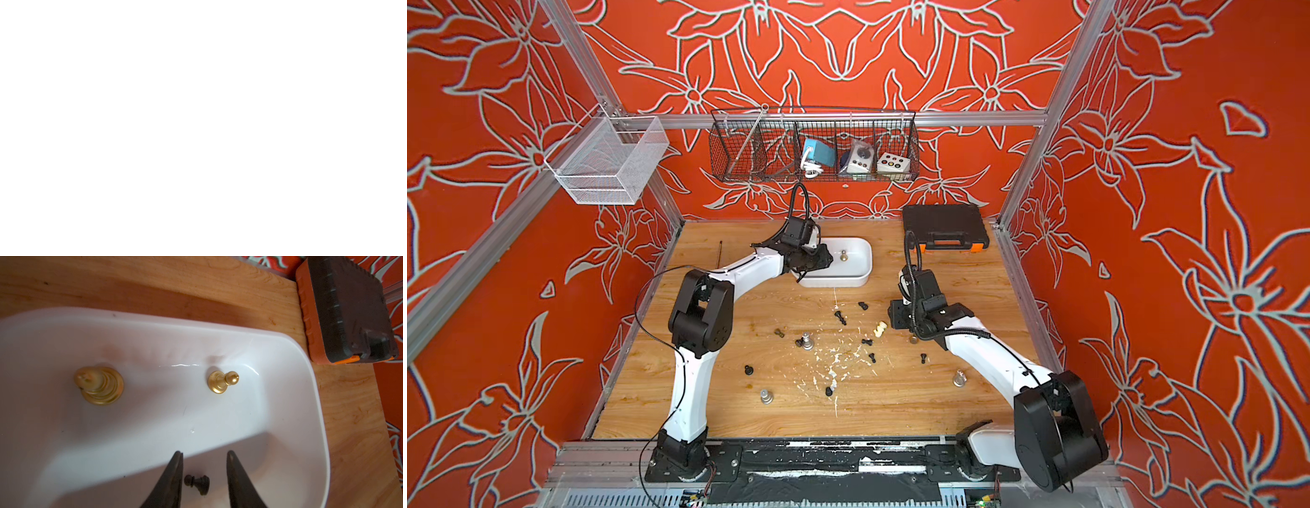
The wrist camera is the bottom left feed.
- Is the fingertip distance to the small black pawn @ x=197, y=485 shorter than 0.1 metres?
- Yes
